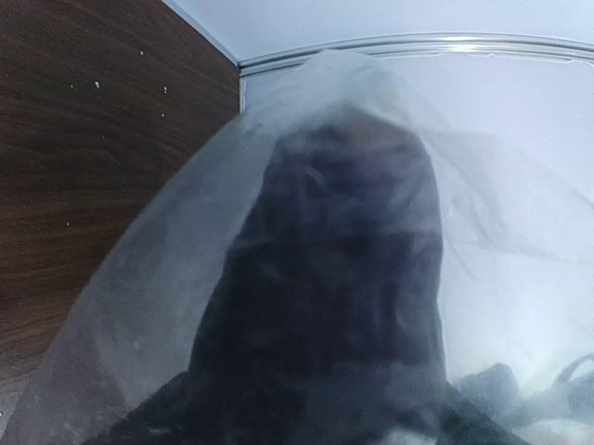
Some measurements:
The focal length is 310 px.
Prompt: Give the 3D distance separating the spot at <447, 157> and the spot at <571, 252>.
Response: 0.313 m

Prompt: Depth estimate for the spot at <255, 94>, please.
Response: 0.580 m

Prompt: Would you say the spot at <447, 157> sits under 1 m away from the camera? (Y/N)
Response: Y

